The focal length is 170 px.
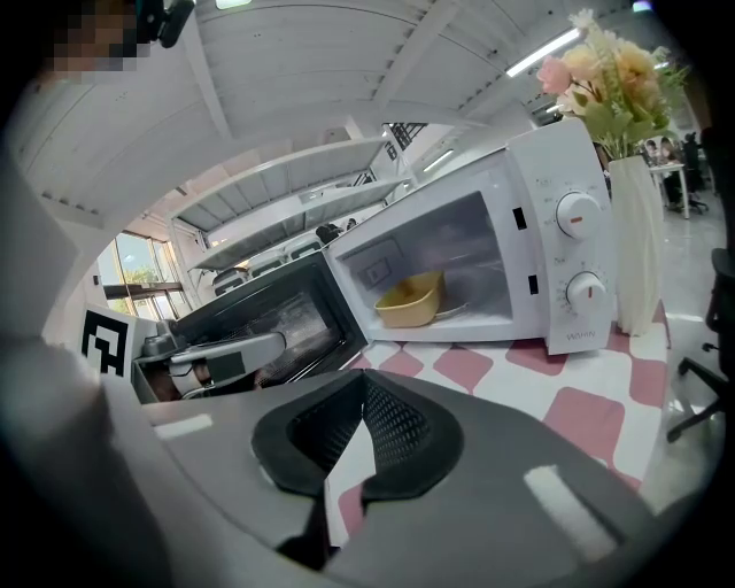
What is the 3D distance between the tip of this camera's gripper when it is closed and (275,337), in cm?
9.0

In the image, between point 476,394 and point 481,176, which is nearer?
point 481,176

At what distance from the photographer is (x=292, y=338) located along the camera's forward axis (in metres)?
0.311

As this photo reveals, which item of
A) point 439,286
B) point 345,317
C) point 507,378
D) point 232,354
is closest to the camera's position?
point 232,354

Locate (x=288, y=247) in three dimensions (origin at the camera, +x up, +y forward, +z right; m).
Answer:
(0.294, 1.201, -0.573)

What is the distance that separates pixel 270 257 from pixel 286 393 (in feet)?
4.225

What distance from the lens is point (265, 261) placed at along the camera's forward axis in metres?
1.131

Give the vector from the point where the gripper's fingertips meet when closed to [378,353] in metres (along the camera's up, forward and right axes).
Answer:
(-0.092, 0.259, 0.033)

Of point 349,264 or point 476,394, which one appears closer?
point 476,394

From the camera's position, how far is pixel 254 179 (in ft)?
3.450

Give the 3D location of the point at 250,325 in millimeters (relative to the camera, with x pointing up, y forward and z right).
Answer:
(-67, 266, -201)

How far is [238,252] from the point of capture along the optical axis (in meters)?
1.175

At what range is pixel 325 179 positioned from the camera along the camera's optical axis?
5.487 feet

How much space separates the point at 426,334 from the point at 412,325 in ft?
0.099

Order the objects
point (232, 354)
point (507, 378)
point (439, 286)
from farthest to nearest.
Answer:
point (439, 286) > point (507, 378) > point (232, 354)

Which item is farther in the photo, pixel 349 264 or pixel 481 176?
pixel 349 264

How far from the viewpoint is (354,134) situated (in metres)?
1.744

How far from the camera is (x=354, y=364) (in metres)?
0.362

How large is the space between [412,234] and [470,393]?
0.427 metres

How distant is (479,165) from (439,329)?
0.236 meters

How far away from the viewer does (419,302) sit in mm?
267

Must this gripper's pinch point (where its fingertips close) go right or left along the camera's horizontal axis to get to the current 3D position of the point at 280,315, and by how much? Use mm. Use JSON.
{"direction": "left", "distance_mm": 153}

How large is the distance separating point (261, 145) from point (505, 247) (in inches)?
98.64

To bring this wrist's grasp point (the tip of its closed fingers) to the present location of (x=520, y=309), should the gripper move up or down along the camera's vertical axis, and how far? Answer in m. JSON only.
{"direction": "up", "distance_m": 0.024}

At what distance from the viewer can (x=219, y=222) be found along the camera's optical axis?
1.308m

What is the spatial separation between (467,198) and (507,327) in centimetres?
17.9

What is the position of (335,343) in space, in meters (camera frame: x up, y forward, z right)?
(-0.121, 0.356, -0.065)
